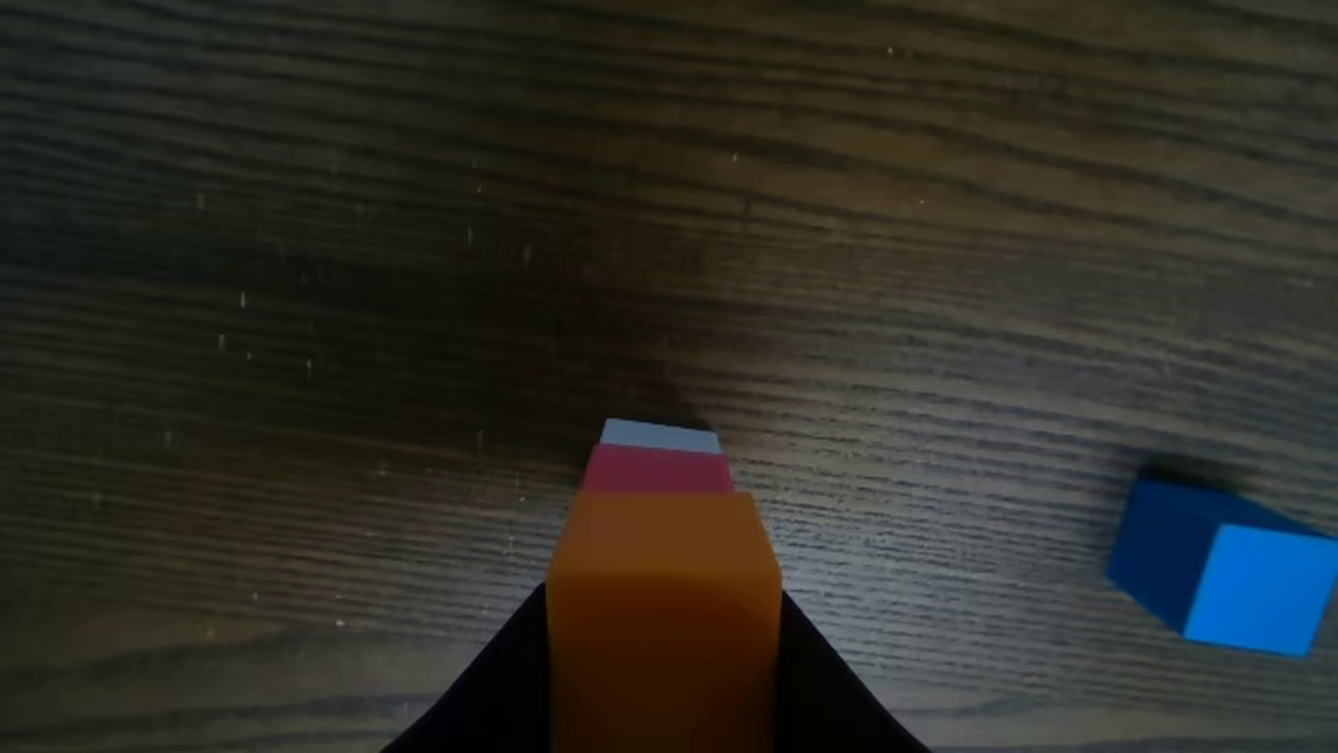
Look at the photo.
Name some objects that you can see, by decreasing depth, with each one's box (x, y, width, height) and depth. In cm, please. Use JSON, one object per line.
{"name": "blue block", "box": [600, 418, 121, 36], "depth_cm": 14.7}
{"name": "blue block", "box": [1108, 479, 230, 178], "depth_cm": 13.6}

